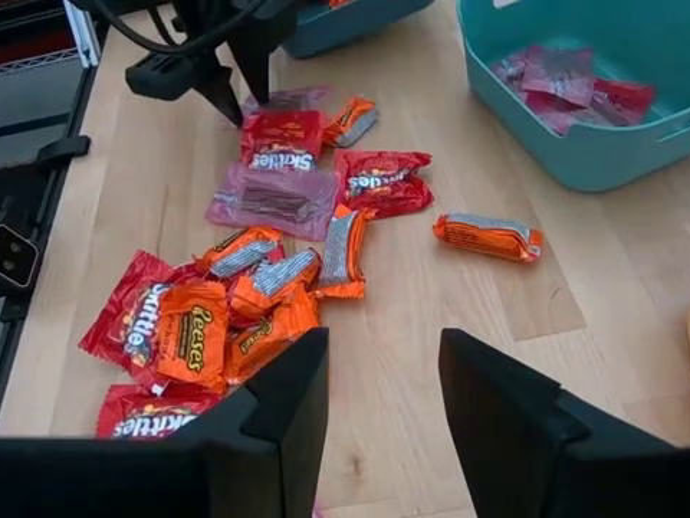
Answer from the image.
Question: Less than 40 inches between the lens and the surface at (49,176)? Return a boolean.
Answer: True

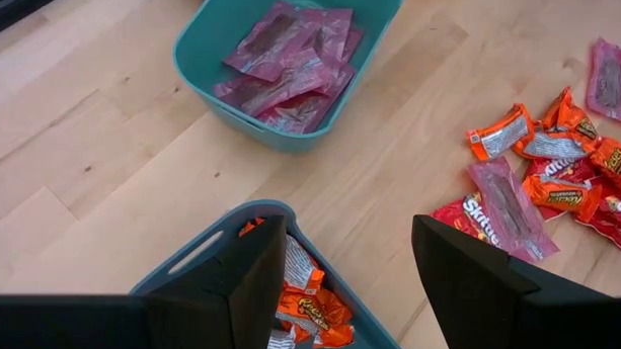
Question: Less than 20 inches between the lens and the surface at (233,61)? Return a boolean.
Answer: True

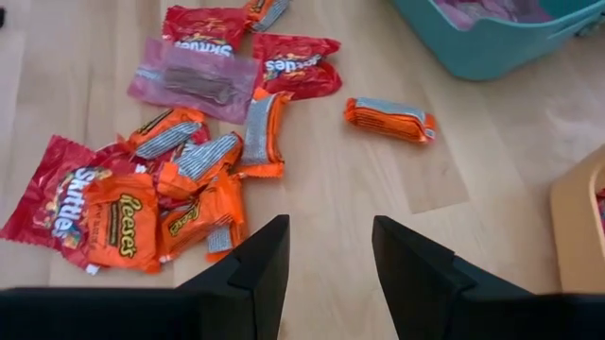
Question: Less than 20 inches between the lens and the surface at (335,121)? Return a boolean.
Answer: True

